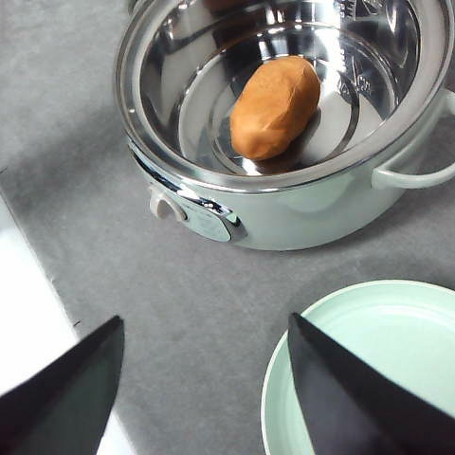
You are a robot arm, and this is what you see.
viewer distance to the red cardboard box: not visible
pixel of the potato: [275, 106]
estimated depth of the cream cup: no cream cup visible
